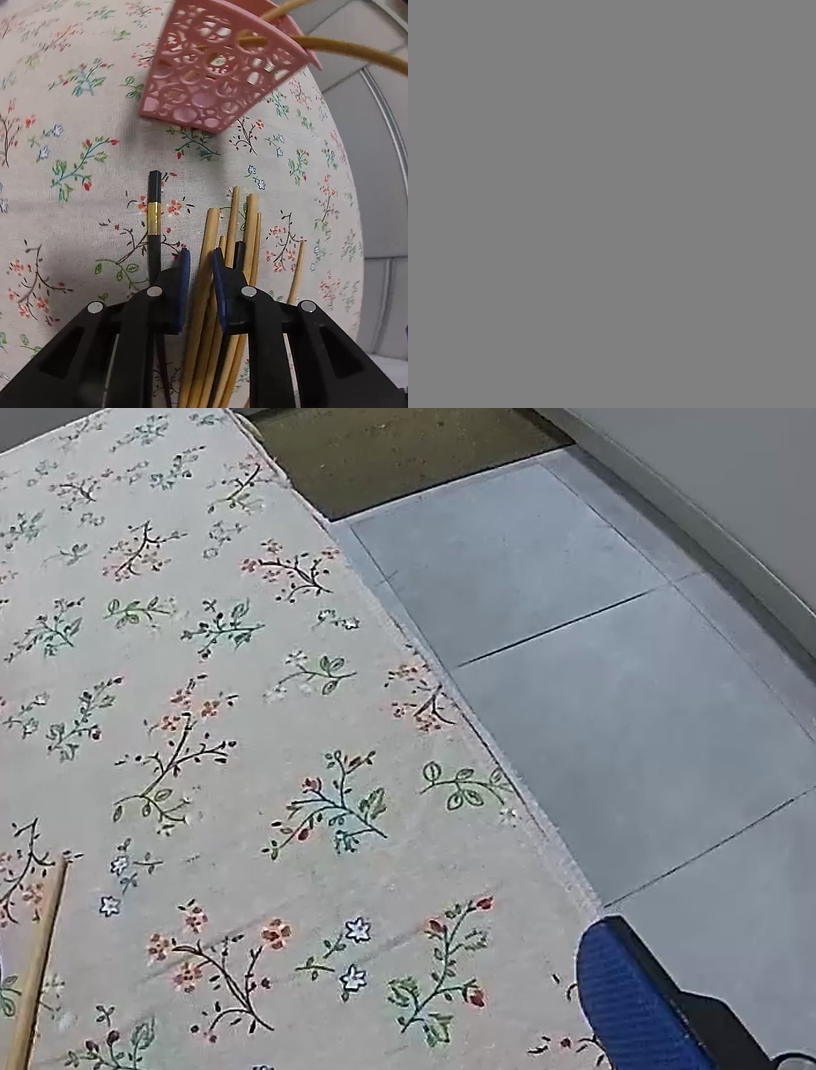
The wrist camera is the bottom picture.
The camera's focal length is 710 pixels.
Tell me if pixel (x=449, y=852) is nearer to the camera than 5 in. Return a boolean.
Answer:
False
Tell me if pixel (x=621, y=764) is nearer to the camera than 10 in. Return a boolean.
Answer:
False
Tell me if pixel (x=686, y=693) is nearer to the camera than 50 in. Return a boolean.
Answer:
True
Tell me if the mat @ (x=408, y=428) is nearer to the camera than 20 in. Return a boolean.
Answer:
False
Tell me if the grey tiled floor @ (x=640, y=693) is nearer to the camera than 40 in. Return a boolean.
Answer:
True
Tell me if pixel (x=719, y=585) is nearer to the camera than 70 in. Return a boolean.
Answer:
True
